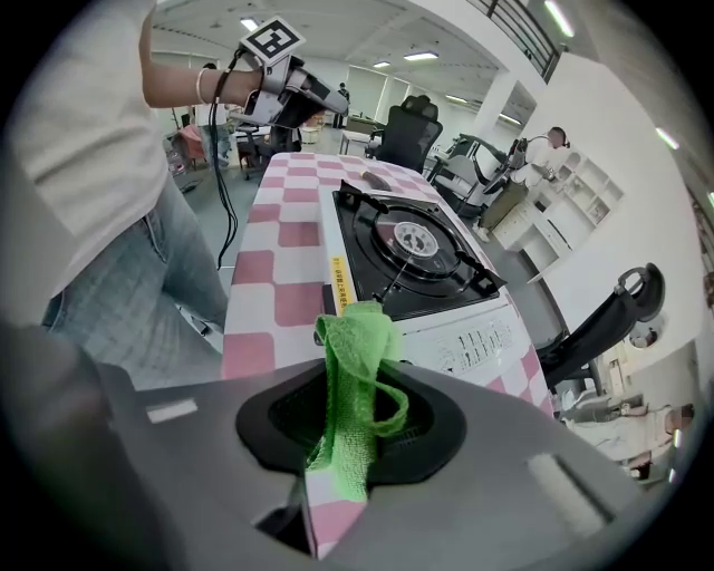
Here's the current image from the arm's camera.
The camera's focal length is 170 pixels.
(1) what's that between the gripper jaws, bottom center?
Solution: It's a green cloth that looks like a small towel or rag.
(2) Tell me if the spot at (238, 348) is beyond 38 centimeters from the camera. Return JSON.
Solution: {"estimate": false}
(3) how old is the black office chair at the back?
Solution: Can't tell from the photo.
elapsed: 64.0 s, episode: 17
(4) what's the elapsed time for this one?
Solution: The elapsed time is 64.0 s.
(5) Looking at this photo, would you say the spot at (364, 294) is nearer to the camera than the point at pixel (350, 385)? Return JSON.
Solution: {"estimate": false}
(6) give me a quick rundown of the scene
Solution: A portable gas stove sits on a table with a pink and white checkered cover, and the gripper in front is holding something green. Someone in a white top and jeans stands on the left with another gripper device on their hand. Behind them is a bright office with chairs, desks and other people.
